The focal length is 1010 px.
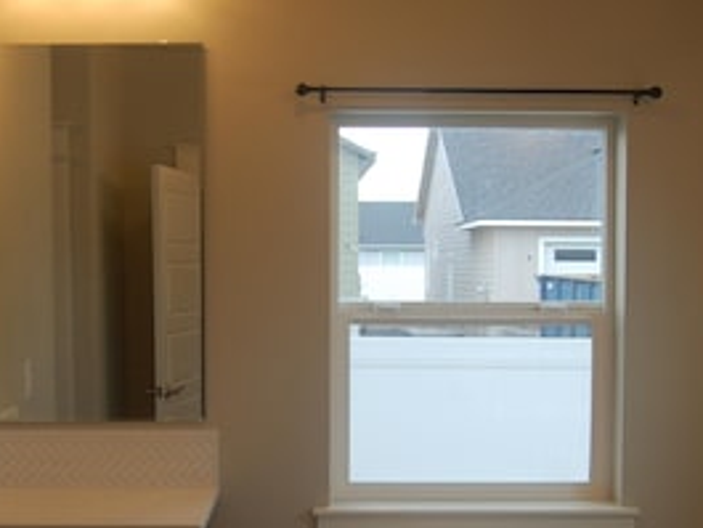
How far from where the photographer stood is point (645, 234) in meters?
3.06

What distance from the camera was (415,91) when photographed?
3012mm

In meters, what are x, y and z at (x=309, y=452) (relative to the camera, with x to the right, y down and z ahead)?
(-0.13, 0.57, 3.01)

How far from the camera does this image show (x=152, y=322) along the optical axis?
296 centimetres

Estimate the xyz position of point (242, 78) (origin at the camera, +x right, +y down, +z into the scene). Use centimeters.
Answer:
(-32, -55, 300)

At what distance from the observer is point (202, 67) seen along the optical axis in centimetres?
298

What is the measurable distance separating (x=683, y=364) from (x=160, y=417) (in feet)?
5.17

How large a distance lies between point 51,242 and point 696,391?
77.8 inches

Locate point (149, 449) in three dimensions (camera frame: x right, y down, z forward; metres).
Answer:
(-0.60, 0.56, 2.98)

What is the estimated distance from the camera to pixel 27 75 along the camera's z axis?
2.97 metres

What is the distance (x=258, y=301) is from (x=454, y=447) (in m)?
0.77

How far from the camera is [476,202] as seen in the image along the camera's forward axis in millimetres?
3134

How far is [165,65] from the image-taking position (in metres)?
2.98

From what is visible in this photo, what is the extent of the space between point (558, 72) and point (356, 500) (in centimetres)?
142

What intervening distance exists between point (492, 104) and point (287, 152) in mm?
621

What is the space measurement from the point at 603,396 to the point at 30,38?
80.4 inches

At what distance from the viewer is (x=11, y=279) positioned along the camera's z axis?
293cm

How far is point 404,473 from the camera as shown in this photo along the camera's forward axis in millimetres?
3142
